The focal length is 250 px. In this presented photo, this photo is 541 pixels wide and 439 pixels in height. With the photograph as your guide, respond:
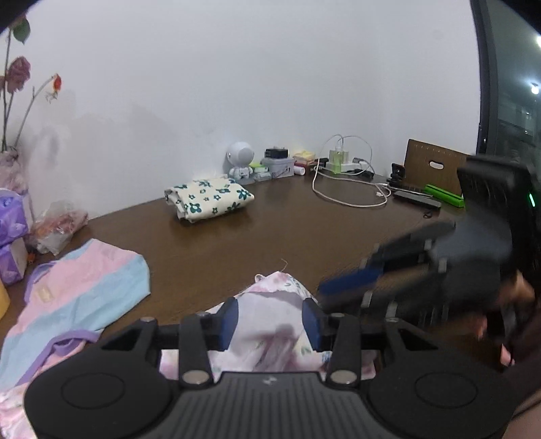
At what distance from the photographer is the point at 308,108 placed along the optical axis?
35.24 inches

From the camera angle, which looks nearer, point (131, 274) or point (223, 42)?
point (131, 274)

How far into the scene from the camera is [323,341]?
0.101m

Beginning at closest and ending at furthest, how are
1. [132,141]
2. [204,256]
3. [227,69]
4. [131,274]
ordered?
[131,274] → [204,256] → [132,141] → [227,69]

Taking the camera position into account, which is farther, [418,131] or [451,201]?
[418,131]

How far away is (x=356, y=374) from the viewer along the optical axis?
0.061 m

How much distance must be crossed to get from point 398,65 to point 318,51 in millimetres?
798

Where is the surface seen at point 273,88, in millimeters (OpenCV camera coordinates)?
(8, -552, 762)

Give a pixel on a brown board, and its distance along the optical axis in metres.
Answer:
[434, 169], 1.112 metres

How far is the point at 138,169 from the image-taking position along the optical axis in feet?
1.944

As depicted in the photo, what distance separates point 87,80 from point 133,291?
55.4cm

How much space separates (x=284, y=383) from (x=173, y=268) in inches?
12.90

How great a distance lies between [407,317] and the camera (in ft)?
0.456

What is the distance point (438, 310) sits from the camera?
12.6 cm

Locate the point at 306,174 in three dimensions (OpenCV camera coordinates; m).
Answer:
(0.130, -0.262, 0.891)

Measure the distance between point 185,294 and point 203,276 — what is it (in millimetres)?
42

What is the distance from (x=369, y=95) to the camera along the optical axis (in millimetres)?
1123

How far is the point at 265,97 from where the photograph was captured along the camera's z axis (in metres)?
0.759
